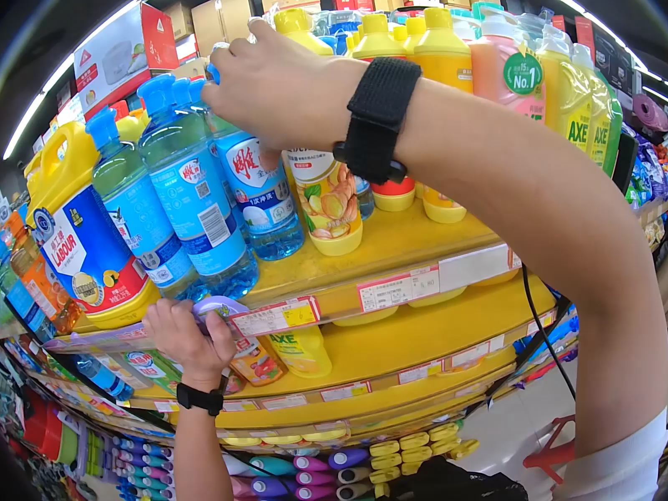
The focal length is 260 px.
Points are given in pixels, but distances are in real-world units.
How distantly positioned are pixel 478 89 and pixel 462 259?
0.185m

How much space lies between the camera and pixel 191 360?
0.229 meters

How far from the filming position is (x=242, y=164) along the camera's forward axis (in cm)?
22.1

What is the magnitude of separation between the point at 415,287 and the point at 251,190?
0.628ft

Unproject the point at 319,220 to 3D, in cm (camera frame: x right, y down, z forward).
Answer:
(-1.4, -2.9, 24.5)

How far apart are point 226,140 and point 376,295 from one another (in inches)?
8.31

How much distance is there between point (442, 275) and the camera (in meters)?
0.251

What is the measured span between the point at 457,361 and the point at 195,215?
49.0cm

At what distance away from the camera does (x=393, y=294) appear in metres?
0.254

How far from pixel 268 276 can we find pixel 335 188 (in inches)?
4.69

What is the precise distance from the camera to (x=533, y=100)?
6.68 inches

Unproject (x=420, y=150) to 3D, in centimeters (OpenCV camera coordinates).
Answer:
(3.5, -4.2, 9.7)

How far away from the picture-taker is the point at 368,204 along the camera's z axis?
0.317 m

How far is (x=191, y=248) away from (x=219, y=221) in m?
0.037

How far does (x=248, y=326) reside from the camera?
0.254m

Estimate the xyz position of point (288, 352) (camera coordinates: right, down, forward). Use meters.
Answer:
(-0.074, 0.161, 0.380)

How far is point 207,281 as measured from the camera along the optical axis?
26.4 centimetres

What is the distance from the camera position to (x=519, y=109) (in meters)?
0.176
